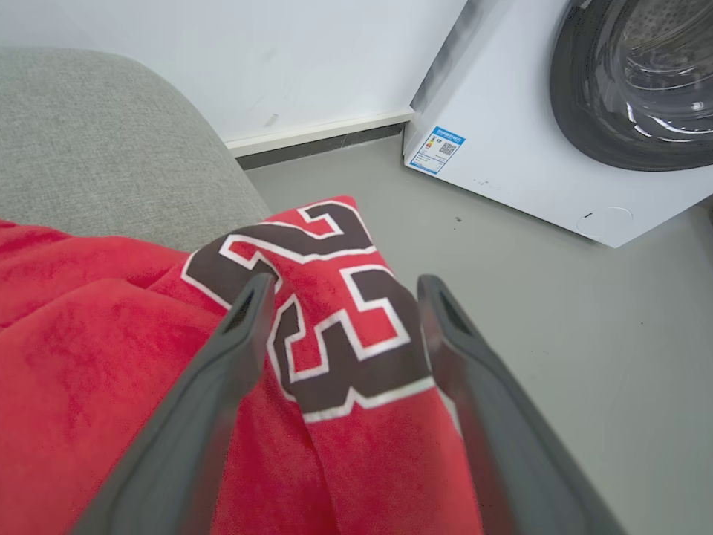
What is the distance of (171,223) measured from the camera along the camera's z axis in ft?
0.648

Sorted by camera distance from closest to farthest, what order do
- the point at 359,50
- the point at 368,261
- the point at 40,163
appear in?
the point at 368,261, the point at 40,163, the point at 359,50

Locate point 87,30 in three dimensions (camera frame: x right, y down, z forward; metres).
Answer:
(-0.274, -0.241, 0.345)

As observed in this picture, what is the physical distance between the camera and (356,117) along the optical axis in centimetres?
71.3

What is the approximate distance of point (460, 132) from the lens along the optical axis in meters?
0.674

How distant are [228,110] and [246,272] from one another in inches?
18.86

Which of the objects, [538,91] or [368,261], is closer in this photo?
[368,261]

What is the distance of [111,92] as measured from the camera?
0.230 meters

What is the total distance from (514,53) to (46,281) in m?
0.691

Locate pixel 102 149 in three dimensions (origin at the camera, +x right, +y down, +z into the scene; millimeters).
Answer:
(-147, -68, 200)

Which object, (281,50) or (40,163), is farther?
(281,50)

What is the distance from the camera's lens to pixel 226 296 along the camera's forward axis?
133 millimetres

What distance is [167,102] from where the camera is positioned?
9.91 inches

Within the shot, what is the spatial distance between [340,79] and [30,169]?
52.7cm

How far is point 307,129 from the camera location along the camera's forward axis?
65.7 centimetres

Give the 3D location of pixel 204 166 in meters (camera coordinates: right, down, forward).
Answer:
(-0.099, -0.066, 0.232)

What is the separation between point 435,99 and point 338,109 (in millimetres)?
189

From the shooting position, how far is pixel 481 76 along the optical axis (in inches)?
24.38

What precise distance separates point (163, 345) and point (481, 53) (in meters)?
0.672

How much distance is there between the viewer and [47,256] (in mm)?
134

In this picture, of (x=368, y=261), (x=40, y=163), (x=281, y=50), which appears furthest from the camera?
(x=281, y=50)

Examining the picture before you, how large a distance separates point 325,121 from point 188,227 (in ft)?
1.755

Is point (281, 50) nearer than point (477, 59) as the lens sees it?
Yes
